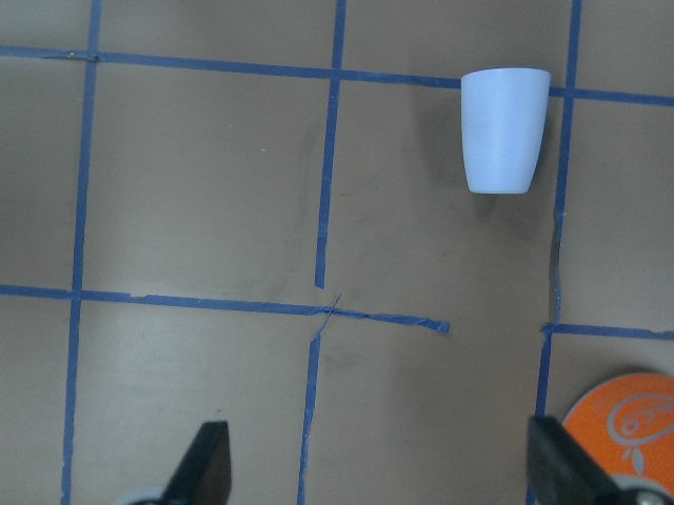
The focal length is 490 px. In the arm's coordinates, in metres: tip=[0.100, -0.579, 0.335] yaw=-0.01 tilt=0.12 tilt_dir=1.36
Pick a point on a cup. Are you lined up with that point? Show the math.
Cup: pixel (503, 100)
Going straight down, the gripper lands at: (346, 315)
Error right in the image ~ 0.139 m
Error up in the image ~ 0.192 m
Image right, in the arm's axes = (cos(yaw), sin(yaw)) = (cos(-0.01), sin(-0.01)) = (1.000, -0.010)
Image up, in the arm's axes = (-sin(yaw), cos(yaw)) = (0.010, 1.000)
Move = error right * image right + error up * image up = 0.139 * (1.000, -0.010) + 0.192 * (0.010, 1.000) = (0.141, 0.191) m
Target = tip + move = (0.100, -0.579) + (0.141, 0.191) = (0.241, -0.388) m
Distance to move = sqrt(0.141**2 + 0.191**2) = 0.237 m
Lined up (within 0.02 m)? 0.237 >= 0.02, so no
